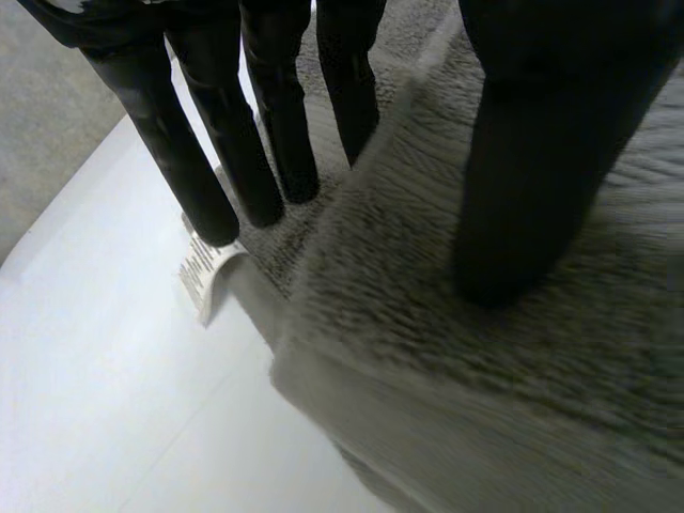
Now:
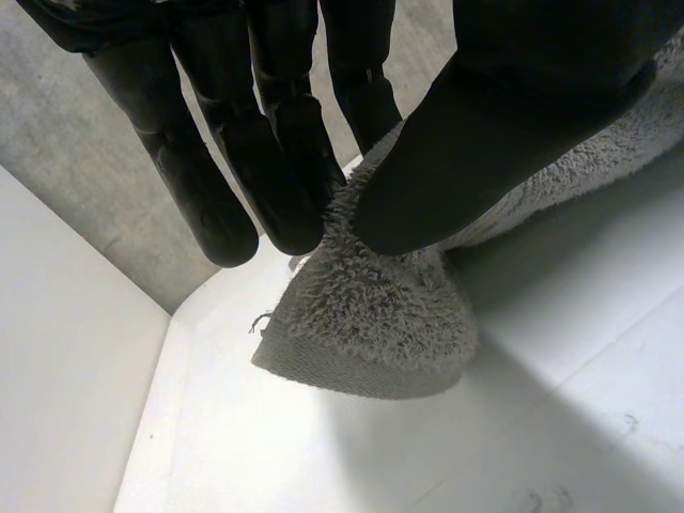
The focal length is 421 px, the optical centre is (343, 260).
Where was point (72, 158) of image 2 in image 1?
out of view
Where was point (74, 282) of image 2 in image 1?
out of view
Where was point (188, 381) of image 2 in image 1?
[22, 333]
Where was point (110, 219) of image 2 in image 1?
out of view
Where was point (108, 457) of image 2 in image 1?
out of view
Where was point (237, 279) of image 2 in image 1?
[63, 215]
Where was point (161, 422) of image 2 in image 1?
out of view
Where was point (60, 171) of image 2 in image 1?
out of view
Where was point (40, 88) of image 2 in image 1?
out of view
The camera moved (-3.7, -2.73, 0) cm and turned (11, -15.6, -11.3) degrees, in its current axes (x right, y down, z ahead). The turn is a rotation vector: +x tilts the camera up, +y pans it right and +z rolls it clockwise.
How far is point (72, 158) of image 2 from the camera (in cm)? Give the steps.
Same point in image 1: out of view, so can't triangulate
Depth by eye ≈ 57.4 cm
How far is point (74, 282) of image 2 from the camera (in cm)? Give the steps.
Same point in image 1: out of view, so can't triangulate
Depth by eye ≈ 50.1 cm
